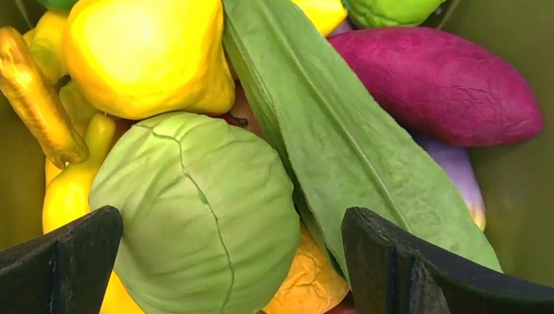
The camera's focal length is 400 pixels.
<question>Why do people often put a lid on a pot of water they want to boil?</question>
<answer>A lid traps heat, so the water boils sooner.</answer>
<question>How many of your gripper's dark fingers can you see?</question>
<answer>Two dark gripper fingers are visible.</answer>
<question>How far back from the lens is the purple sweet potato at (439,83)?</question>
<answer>0.189 metres</answer>
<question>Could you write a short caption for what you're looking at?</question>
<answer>A gripper reaches over a bin of bright, colorful vegetables.</answer>
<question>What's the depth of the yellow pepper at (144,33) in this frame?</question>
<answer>0.148 metres</answer>
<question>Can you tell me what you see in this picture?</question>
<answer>I see a bin of colorful play-style vegetables, including a round green cabbage, a long green leaf-like piece, a big yellow pepper-like piece and a purple sweet potato-shaped one, with my dark gripper fingers at the bottom.</answer>
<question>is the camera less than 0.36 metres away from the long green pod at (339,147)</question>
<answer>yes</answer>
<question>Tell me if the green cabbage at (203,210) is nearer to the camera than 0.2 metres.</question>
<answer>yes</answer>
